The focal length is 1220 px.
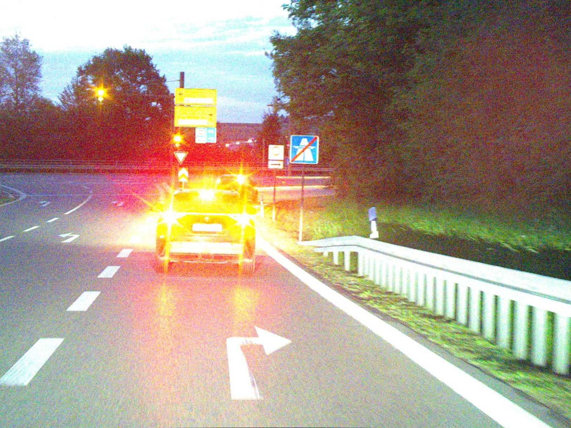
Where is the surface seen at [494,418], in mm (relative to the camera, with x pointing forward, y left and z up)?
(8549, -1458, -1417)

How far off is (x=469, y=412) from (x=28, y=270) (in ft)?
51.8

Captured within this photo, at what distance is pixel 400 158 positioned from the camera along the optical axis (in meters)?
37.1

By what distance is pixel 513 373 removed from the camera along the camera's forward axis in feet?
35.5

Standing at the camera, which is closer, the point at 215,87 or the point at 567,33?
the point at 567,33

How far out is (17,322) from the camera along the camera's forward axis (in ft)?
47.2

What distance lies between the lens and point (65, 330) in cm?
1348

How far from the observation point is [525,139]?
2412 cm

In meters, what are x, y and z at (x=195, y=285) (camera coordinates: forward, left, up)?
(20.27, 1.50, -1.18)

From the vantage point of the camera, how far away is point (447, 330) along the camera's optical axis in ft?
46.7

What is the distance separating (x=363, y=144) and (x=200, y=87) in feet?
105

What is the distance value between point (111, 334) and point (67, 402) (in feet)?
13.9

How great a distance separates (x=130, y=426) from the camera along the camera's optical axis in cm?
808

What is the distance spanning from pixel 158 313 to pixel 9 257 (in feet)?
40.3

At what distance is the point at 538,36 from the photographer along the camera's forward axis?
19.0 m

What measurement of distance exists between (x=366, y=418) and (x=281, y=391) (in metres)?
1.36

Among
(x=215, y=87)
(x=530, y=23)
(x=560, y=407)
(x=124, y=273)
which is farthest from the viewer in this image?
(x=215, y=87)

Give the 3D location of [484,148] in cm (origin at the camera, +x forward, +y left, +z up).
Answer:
(2682, -436, 143)

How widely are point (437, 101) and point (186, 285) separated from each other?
1254 cm

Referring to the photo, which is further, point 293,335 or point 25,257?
point 25,257

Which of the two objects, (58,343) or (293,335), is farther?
(293,335)

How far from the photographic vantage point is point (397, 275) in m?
20.4

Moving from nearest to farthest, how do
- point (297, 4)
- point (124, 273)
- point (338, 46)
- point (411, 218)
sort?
point (124, 273), point (411, 218), point (338, 46), point (297, 4)
